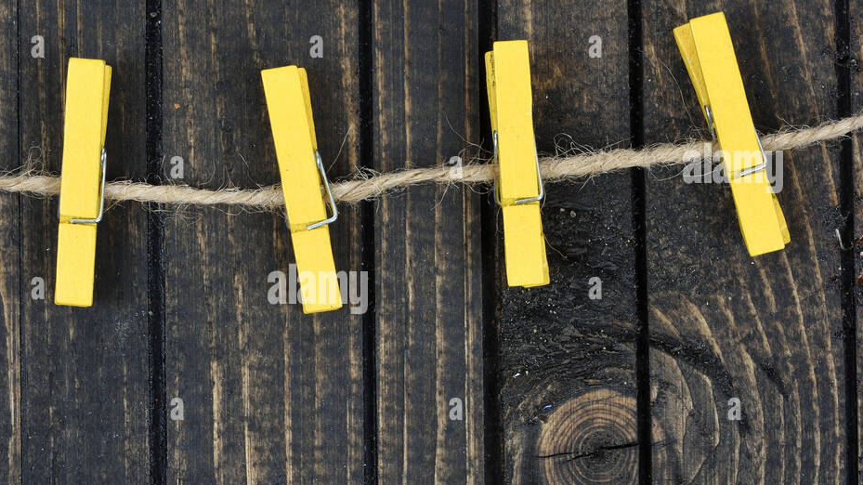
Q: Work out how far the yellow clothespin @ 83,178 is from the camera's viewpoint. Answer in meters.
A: approx. 0.191 metres
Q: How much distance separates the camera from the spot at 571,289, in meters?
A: approx. 0.201 metres
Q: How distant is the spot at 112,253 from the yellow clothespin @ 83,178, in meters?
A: approx. 0.017 metres
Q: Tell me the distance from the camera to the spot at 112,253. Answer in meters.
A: approx. 0.202 metres
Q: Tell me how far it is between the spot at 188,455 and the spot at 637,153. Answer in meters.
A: approx. 0.102 metres
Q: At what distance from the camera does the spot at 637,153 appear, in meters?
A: approx. 0.197 metres
